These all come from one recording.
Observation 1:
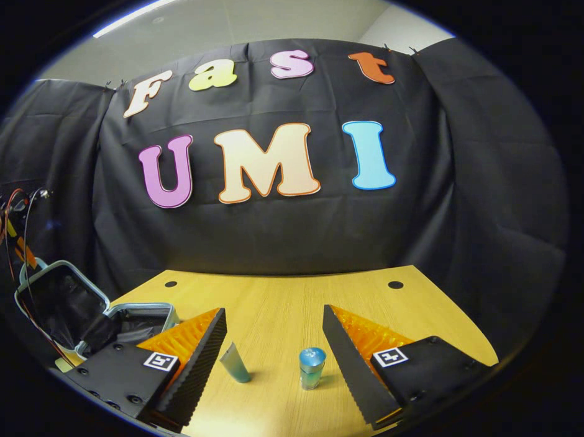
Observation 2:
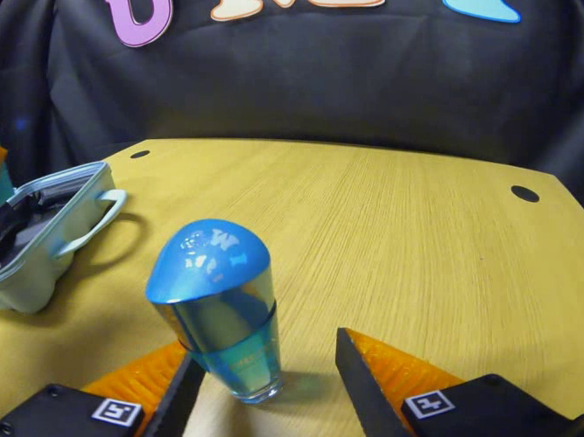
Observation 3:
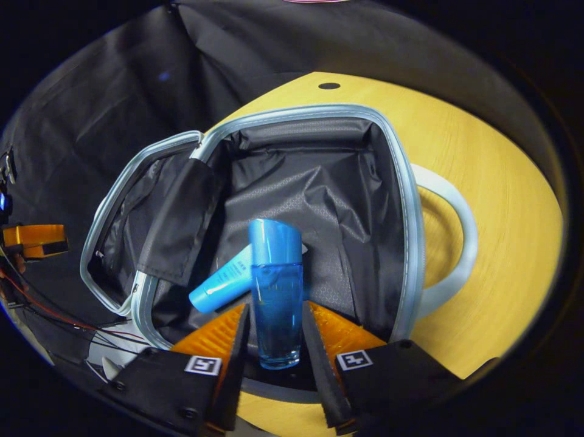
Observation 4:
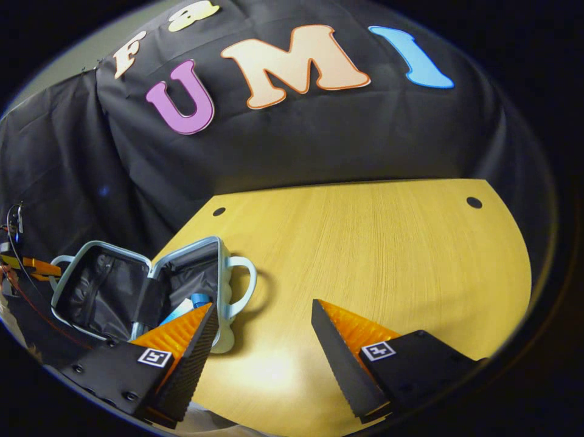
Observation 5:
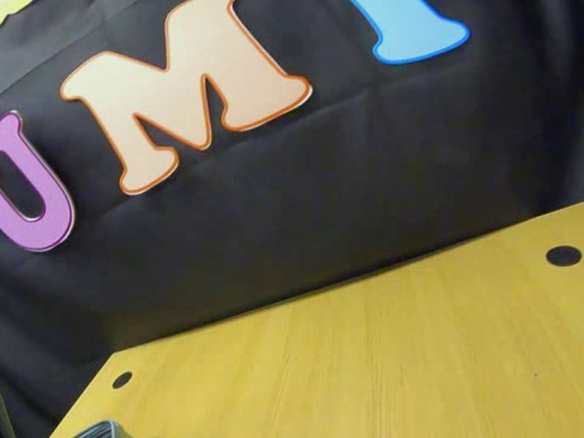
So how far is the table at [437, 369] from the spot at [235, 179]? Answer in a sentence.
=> The distance of the table at [437, 369] from the spot at [235, 179] is about 432 mm.
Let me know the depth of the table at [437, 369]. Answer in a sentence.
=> The photo places the table at [437, 369] at a depth of 403 mm.
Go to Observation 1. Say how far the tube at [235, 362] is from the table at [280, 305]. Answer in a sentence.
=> The distance of the tube at [235, 362] from the table at [280, 305] is about 320 mm.
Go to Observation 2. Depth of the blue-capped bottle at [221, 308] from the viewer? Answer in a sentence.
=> The distance between the lens and the blue-capped bottle at [221, 308] is 74 mm.
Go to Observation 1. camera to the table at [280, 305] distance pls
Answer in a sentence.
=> Along the camera's viewing axis, the table at [280, 305] is 546 mm out.
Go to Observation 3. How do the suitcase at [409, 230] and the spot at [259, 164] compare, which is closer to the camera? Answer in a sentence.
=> For the suitcase at [409, 230] versus the spot at [259, 164], closer to the camera is the suitcase at [409, 230].
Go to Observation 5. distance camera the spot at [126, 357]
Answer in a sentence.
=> From the lens, the spot at [126, 357] is about 759 mm away.
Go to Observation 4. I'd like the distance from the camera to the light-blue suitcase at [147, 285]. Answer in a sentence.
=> The z-distance from the camera to the light-blue suitcase at [147, 285] is 324 mm.
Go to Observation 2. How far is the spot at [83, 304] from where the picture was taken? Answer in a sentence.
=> By my estimate, the spot at [83, 304] is 224 mm from the camera.
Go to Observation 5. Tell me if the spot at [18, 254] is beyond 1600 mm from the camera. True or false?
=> false
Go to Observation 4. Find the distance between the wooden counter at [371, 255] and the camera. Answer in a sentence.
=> The wooden counter at [371, 255] sits 380 mm from the camera.
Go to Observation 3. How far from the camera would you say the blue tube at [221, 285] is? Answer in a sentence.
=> Along the camera's viewing axis, the blue tube at [221, 285] is 152 mm out.
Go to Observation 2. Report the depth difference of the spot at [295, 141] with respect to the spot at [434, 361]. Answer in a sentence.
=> The depth of the spot at [295, 141] exceeds that of the spot at [434, 361] by 446 mm.
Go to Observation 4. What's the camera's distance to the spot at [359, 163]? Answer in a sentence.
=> The spot at [359, 163] sits 556 mm from the camera.
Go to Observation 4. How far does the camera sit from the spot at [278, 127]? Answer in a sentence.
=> The distance between the camera and the spot at [278, 127] comes out to 519 mm.
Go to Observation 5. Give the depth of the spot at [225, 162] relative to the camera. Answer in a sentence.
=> The spot at [225, 162] lies at roughly 613 mm from the camera.
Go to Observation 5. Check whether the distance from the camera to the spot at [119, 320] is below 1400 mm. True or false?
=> true
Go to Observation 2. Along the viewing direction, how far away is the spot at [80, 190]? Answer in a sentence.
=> The distance from the camera to the spot at [80, 190] is 291 mm.
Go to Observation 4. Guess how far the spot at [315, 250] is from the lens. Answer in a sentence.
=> Relative to the camera, the spot at [315, 250] sits at a depth of 434 mm.
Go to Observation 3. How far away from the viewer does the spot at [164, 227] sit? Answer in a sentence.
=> The depth at the spot at [164, 227] is 150 mm.
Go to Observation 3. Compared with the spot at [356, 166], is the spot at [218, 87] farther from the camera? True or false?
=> true
